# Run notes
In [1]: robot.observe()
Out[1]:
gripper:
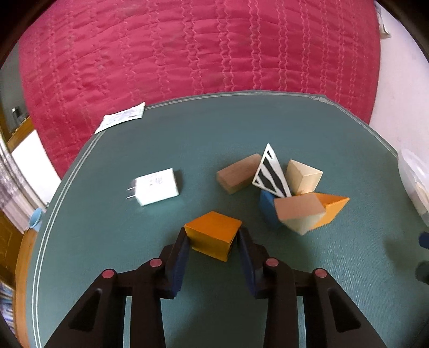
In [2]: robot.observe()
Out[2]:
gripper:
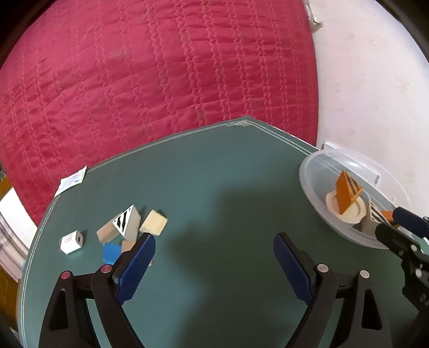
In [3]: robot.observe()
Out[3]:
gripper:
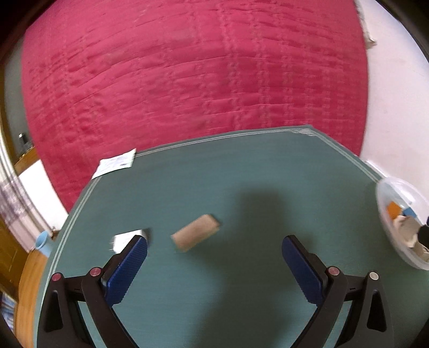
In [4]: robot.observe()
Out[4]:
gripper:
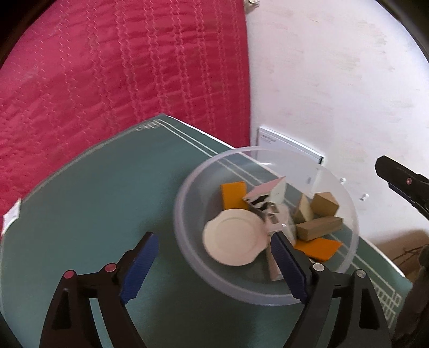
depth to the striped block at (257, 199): 7.0 in
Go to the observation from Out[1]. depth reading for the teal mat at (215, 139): 9.9 in
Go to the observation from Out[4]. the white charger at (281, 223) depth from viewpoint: 5.6 in
